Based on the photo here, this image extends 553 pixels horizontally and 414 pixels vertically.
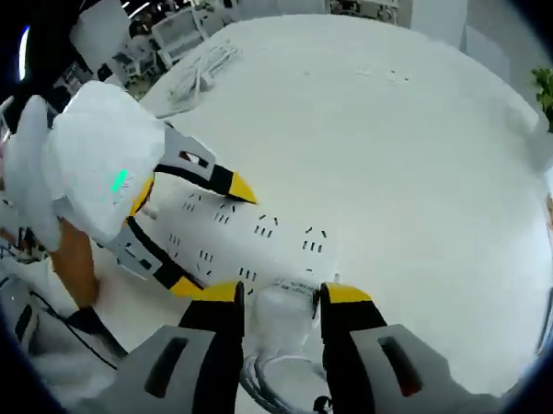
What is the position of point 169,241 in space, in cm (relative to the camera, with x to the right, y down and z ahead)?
(-11.6, 3.8, 18.8)

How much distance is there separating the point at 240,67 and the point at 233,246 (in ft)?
1.30

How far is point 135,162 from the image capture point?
0.06 m

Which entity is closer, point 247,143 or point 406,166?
point 406,166

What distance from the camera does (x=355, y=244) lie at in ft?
0.58

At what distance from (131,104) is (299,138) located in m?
0.20

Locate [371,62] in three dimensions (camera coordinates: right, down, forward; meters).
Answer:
(0.201, -0.309, 0.293)

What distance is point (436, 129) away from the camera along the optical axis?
0.677 feet

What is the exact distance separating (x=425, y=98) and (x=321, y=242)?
32.9cm

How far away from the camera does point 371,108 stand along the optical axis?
0.24m

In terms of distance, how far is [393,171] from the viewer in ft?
0.65

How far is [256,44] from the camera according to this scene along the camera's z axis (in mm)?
408

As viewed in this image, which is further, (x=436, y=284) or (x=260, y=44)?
(x=260, y=44)

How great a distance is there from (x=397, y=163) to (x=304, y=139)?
12.3 centimetres

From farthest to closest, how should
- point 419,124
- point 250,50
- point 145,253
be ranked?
point 250,50 → point 419,124 → point 145,253

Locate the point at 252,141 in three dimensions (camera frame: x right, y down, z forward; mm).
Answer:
(-33, -89, 252)

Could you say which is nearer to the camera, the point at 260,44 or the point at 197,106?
the point at 197,106

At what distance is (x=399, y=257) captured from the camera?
0.531 feet

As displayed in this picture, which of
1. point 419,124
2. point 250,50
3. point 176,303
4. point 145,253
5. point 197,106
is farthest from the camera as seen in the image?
point 250,50

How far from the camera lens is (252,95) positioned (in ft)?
0.97

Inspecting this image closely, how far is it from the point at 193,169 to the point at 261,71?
310mm

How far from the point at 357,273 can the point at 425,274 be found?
0.255ft

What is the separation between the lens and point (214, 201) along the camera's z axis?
0.19 m
